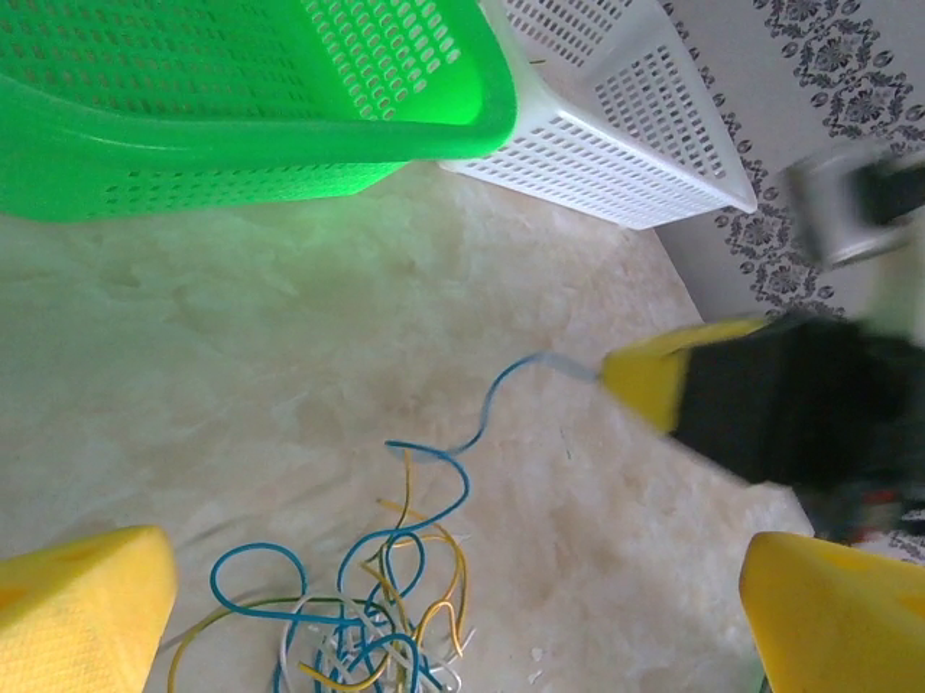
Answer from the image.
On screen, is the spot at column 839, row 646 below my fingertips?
Yes
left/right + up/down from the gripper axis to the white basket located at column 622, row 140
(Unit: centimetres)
Right: 10 cm, up: 4 cm
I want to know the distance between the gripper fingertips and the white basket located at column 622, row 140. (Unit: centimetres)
Around 31 cm
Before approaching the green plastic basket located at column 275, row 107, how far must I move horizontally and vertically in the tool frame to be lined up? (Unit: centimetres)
Left: 10 cm, up: 6 cm
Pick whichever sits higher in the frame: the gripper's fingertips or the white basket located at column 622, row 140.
The white basket located at column 622, row 140
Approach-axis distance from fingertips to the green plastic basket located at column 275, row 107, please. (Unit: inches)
Around 10 in
